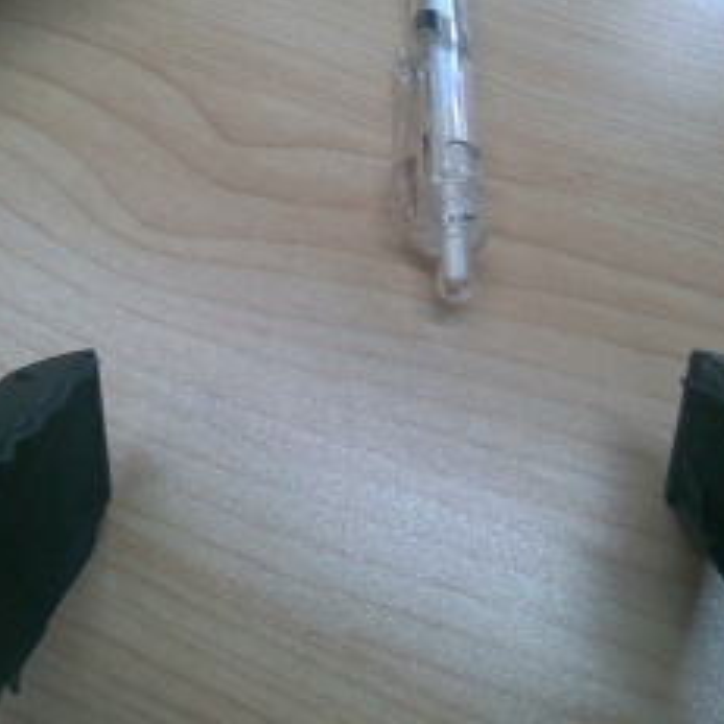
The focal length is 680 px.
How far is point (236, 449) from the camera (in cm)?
10.5
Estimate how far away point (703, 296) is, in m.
0.118
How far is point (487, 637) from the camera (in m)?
0.093
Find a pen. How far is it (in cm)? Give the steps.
Location: (437, 158)
Edge pixels: (396, 141), (474, 134)
Size in the image = √((474 − 396)² + (141 − 134)²) = 78 px
True size ≈ 1.6 cm
Distance from the camera = focal length × true size ÷ size in the image = 680 × 1.6 ÷ 78 = 13.9 cm
